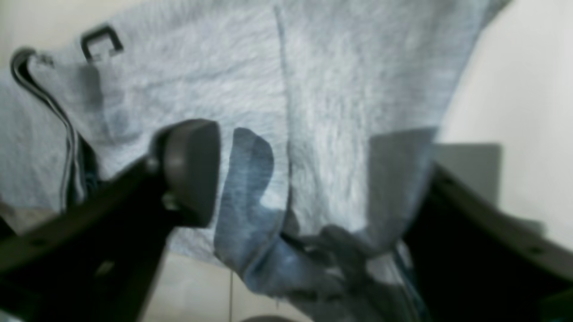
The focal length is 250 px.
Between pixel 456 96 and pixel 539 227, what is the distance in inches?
2.40

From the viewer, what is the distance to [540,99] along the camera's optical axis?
3.30 inches

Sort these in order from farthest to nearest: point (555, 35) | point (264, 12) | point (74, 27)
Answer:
point (74, 27), point (264, 12), point (555, 35)

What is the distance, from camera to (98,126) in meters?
0.141

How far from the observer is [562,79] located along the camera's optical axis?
0.080 meters

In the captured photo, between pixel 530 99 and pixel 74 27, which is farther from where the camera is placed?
pixel 74 27

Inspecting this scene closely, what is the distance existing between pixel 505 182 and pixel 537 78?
0.038 m

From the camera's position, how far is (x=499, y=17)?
0.083m

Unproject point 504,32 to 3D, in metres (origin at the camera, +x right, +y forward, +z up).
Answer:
(0.075, 0.084, 0.045)

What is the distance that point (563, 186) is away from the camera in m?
0.086

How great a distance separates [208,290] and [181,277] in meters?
0.030

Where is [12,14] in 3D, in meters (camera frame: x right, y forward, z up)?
(-0.251, 0.218, 0.135)

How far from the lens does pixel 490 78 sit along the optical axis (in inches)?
3.48

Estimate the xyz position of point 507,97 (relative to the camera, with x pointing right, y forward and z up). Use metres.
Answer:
(0.080, 0.088, 0.023)

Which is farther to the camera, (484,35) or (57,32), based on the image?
(57,32)

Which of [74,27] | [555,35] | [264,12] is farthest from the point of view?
[74,27]

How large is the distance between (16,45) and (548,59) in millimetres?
384

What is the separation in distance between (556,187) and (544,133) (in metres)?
0.020

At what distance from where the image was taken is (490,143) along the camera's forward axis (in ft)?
0.305

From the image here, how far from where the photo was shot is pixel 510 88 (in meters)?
0.087

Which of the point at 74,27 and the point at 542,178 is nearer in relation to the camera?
the point at 542,178

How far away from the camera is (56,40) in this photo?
0.647ft
